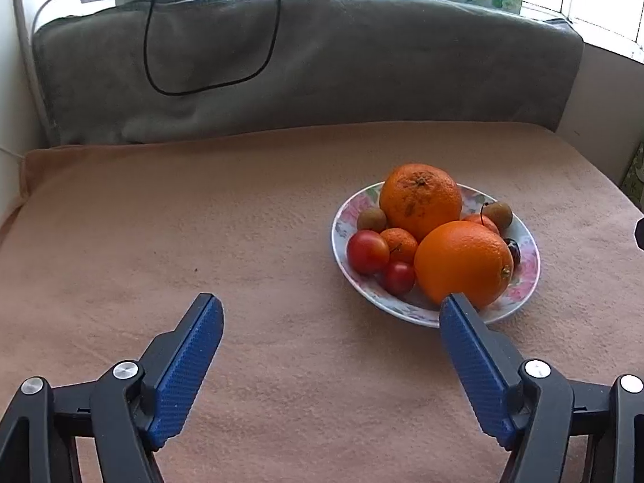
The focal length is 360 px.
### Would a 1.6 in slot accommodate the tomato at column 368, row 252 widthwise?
yes

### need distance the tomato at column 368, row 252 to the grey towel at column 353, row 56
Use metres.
Roughly 0.261 m.

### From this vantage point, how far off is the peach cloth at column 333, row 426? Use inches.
It's about 7.3 in away.

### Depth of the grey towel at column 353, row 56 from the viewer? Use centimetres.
Roughly 40.2 cm from the viewpoint.

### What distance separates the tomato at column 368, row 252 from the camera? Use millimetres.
It's 250 mm away.

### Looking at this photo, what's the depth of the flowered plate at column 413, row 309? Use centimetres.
About 23.9 cm.

